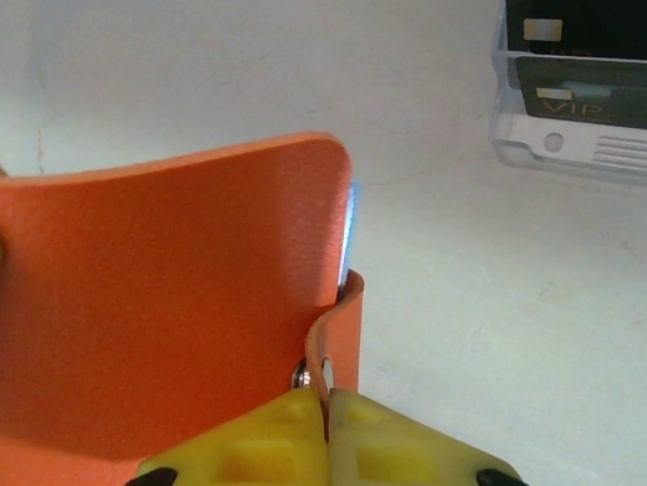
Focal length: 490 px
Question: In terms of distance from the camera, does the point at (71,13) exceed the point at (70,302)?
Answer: yes

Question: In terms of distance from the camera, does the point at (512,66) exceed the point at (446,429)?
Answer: no

